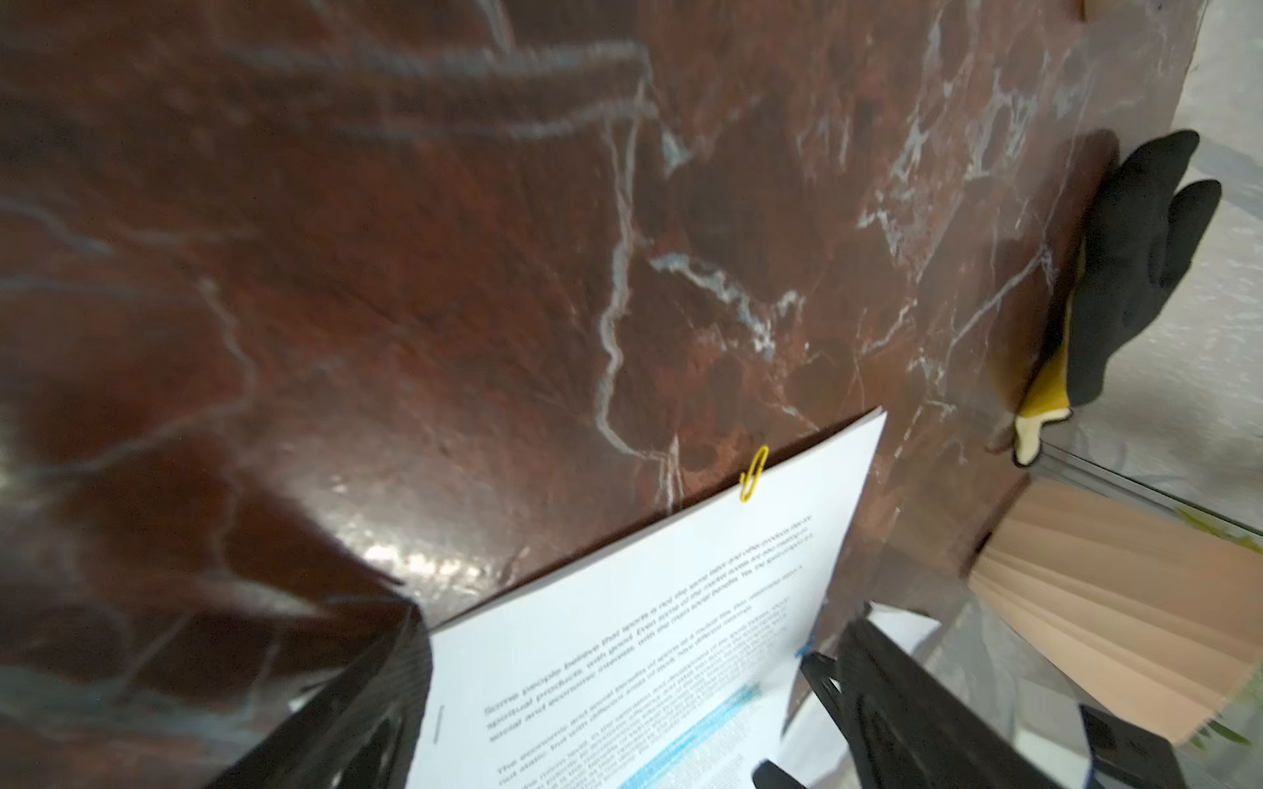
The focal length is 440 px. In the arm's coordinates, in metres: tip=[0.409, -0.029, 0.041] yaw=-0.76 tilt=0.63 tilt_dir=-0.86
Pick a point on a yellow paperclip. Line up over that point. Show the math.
Yellow paperclip: at (752, 475)
Where the gripper would land: (566, 553)
Gap right in the image ≈ 0.070 m
Gap up in the image ≈ -0.008 m (measured parallel to the ground, though from here the point appears above the landing spot)
Image right, in the arm's axes = (cos(yaw), sin(yaw)) = (cos(-0.76), sin(-0.76)) = (0.725, -0.689)
Image up, in the arm's axes = (-sin(yaw), cos(yaw)) = (0.689, 0.725)
Move = gap right * image right + gap up * image up = 0.070 * (0.725, -0.689) + (-0.008) * (0.689, 0.725) = (0.045, -0.054) m
Target = tip + move = (0.409, -0.029) + (0.045, -0.054) = (0.454, -0.083) m
Length of the move = sqrt(0.045^2 + (-0.054)^2) = 0.070 m
Lined up to begin with (within 0.02 m)? 0.070 >= 0.02, so no
